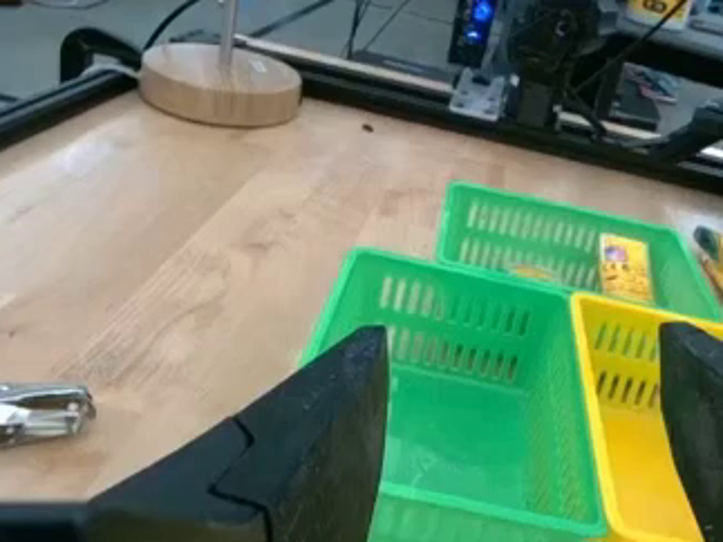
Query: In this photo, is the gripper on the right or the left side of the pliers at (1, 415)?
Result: Right.
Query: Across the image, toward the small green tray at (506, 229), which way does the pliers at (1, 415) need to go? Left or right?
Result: Right.
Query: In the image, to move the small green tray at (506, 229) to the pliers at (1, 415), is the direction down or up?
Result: Down.
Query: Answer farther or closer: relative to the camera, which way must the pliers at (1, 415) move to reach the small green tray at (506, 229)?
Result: Farther.
